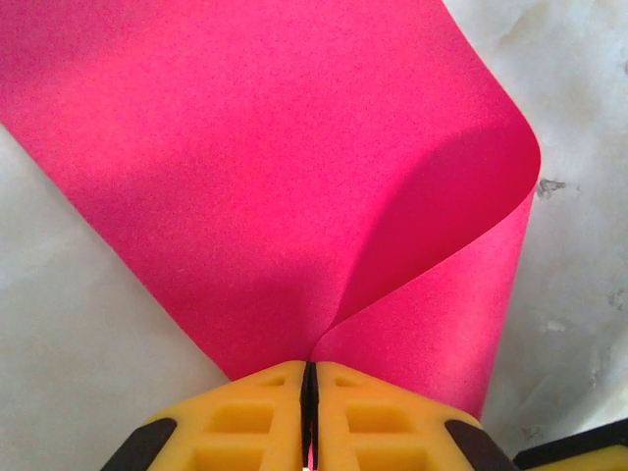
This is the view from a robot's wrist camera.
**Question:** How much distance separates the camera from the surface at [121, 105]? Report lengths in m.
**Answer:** 0.072 m

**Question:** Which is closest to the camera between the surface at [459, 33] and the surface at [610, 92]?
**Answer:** the surface at [459, 33]

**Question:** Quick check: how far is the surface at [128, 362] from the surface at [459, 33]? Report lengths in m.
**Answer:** 0.112 m

